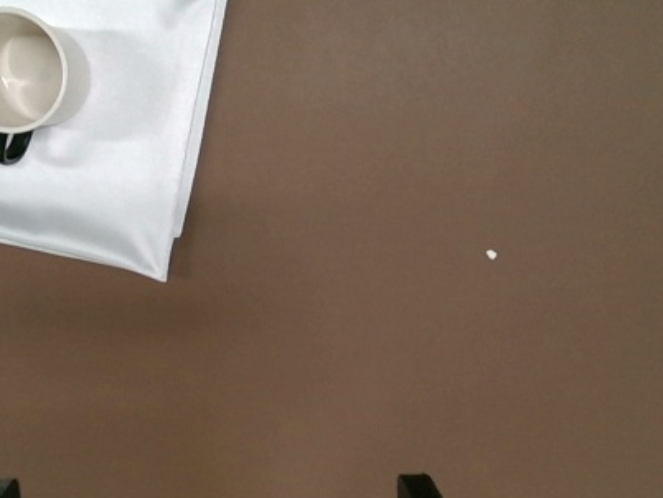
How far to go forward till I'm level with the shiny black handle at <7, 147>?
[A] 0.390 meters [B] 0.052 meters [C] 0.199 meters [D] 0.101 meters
A
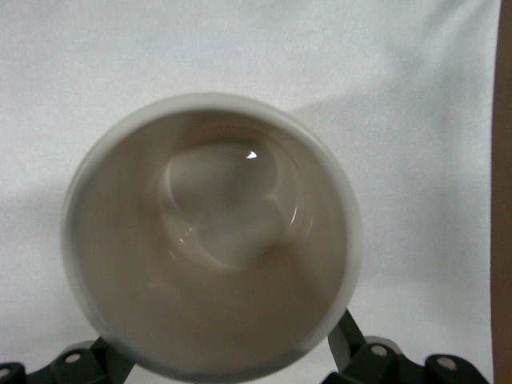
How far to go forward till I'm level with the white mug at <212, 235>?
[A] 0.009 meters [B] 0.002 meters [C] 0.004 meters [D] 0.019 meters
D
